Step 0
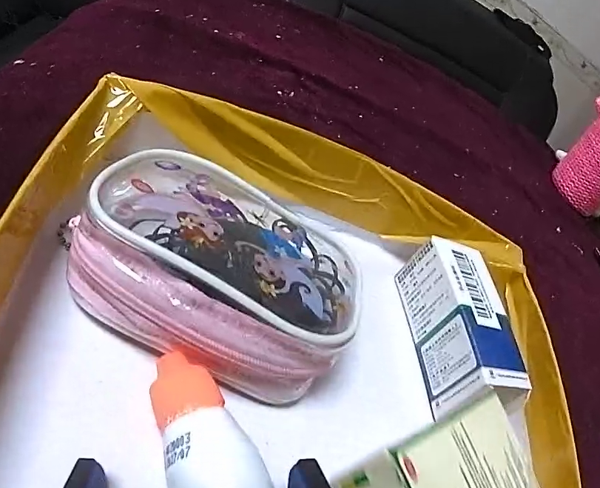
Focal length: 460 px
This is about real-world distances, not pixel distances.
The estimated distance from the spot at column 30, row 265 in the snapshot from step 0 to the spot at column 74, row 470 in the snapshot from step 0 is 7.7 cm.
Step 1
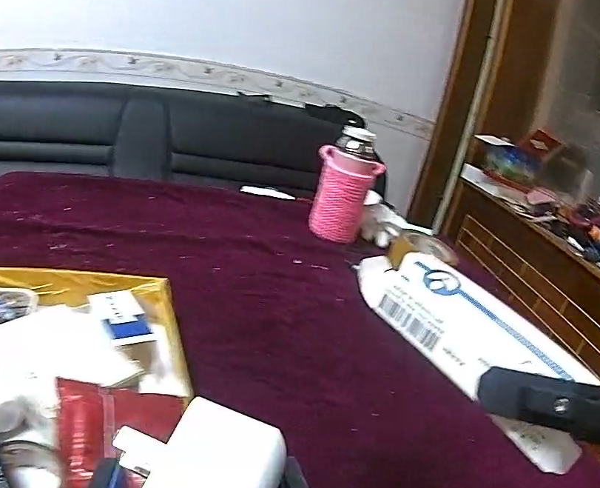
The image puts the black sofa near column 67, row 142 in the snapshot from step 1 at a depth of 139.5 cm.
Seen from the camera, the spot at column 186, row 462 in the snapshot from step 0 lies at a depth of 10.3 cm.
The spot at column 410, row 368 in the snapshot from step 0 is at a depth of 18.5 cm.
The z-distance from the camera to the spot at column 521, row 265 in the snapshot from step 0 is 21.8 cm.
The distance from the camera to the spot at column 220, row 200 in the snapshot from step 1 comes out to 77.0 cm.
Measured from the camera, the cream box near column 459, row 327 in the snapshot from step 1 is 19.2 cm away.
